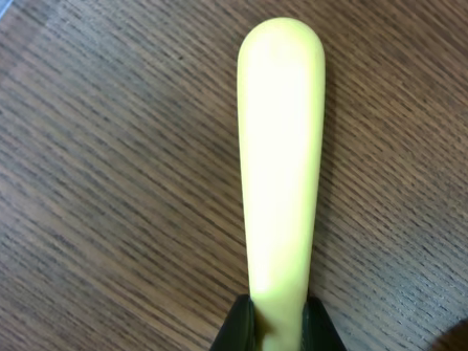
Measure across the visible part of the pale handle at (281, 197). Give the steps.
Actual size ~ 1.9 cm
Endpoints: (243, 197), (315, 197)
Apparent size = 315 - 243 = 72 px
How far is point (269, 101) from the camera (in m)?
0.082
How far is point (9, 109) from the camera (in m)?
0.090
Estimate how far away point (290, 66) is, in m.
0.081
